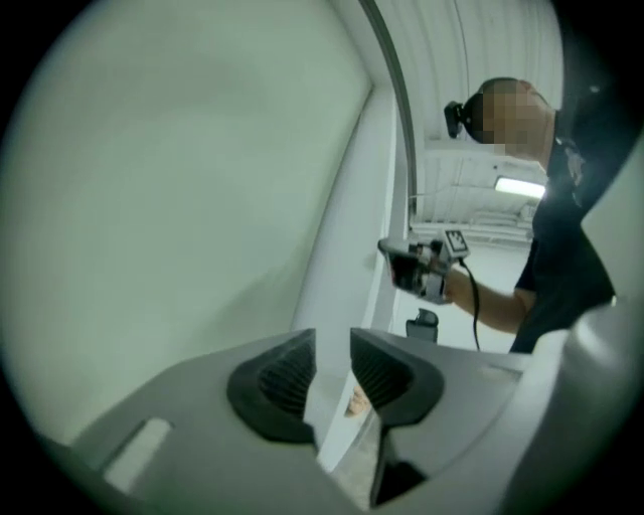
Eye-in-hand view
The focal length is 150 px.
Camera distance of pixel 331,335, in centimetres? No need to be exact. About 31 cm
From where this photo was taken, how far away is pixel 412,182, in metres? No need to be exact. About 1.65 m
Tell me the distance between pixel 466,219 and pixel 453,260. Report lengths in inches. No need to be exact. About 109 in
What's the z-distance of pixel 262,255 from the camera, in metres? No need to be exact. About 0.25 m
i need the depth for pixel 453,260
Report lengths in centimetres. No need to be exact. About 24 cm
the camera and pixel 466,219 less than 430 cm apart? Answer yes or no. Yes
